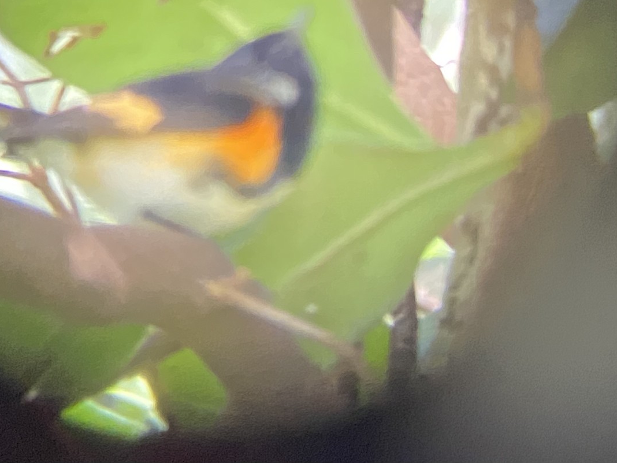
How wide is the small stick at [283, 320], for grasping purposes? 0.4 cm
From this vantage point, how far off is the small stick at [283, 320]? 22.4 cm
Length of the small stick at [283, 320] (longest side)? 4.8 cm
